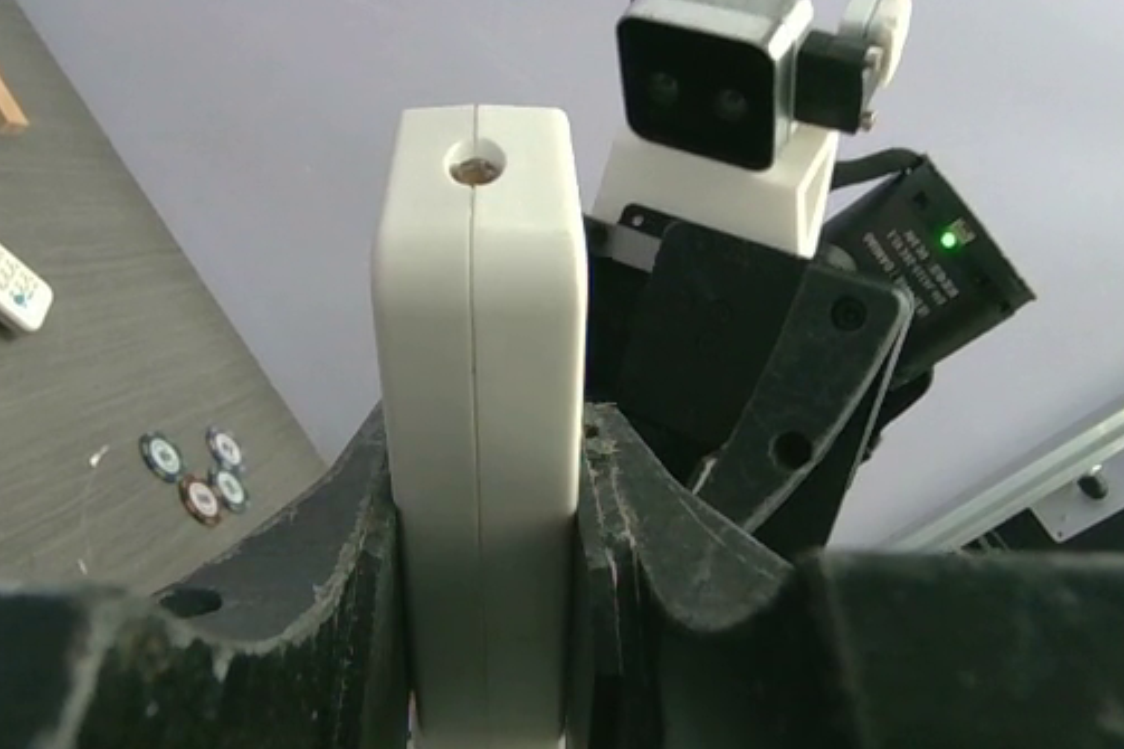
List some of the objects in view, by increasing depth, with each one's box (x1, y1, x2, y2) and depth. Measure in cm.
- white object: [592, 123, 838, 257]; 24.2 cm
- small round metal disc: [179, 474, 223, 528]; 67.4 cm

